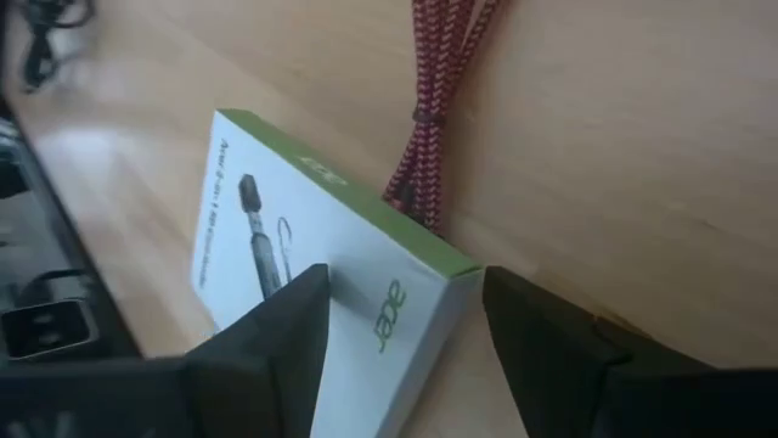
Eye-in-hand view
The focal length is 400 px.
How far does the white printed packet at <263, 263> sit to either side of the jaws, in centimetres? Left by 5.0cm.
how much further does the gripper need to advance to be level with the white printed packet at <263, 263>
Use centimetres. About 1.7cm.
